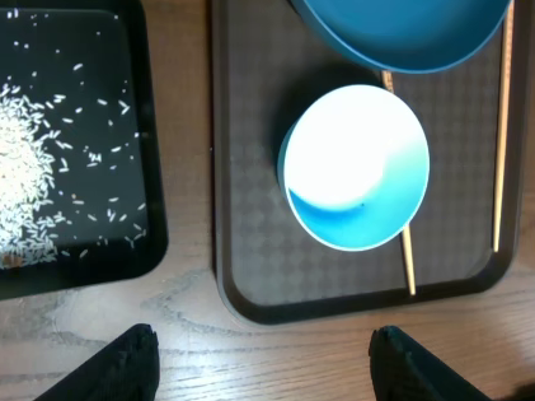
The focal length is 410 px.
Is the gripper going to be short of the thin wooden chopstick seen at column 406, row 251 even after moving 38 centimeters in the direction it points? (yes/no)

no

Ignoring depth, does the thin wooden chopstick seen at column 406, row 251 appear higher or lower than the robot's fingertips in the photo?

higher

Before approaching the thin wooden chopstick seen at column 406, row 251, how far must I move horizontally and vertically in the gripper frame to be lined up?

right by 13.1 centimeters, down by 13.6 centimeters

